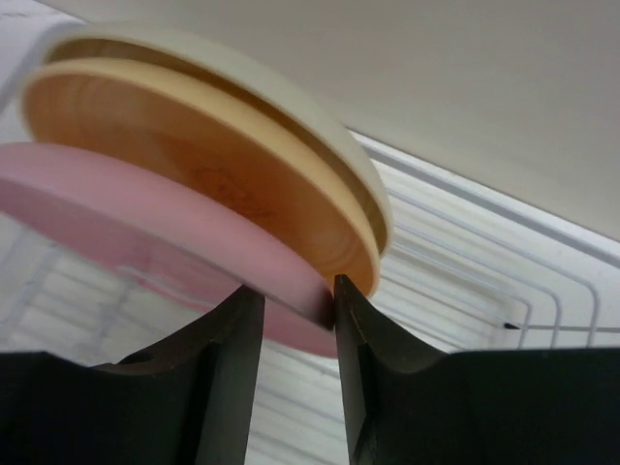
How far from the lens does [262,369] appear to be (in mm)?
297

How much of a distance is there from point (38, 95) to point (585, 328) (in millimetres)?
406

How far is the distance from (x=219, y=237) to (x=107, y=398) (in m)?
0.069

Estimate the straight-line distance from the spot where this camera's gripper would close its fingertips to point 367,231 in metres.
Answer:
0.039

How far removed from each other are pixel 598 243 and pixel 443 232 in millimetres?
157

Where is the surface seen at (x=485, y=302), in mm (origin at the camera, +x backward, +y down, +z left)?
(-333, 59, -152)

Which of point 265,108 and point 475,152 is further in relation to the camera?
point 475,152

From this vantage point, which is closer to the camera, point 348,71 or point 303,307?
point 303,307

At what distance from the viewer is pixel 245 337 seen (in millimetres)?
106

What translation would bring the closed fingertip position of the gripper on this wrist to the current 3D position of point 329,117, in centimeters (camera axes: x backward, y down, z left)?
(-0.5, -6.6, -1.2)

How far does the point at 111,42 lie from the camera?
0.138 metres

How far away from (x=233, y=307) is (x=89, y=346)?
23.9cm

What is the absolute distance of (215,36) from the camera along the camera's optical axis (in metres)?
0.311

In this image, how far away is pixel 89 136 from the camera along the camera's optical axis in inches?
7.30

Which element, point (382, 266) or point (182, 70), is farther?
point (382, 266)

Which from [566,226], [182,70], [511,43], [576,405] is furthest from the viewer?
[566,226]

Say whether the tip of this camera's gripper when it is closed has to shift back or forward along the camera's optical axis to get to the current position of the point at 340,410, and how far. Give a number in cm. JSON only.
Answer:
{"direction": "forward", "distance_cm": 14.8}

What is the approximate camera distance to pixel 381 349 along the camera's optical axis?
0.255 ft

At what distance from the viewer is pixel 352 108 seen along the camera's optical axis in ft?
1.093

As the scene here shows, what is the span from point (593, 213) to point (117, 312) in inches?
16.36

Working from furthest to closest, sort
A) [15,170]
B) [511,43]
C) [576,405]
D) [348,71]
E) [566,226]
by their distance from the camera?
[566,226] → [348,71] → [511,43] → [15,170] → [576,405]

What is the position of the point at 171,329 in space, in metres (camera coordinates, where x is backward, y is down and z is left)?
(-0.296, 0.074, 0.109)

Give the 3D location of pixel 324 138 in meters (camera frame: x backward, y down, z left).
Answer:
(-0.142, -0.036, -0.005)

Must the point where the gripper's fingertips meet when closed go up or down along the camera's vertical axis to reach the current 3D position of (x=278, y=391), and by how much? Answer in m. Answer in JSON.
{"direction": "down", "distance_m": 0.102}

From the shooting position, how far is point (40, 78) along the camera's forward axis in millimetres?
149

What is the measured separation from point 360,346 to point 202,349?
0.033 meters

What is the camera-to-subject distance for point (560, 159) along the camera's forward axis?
0.297 m
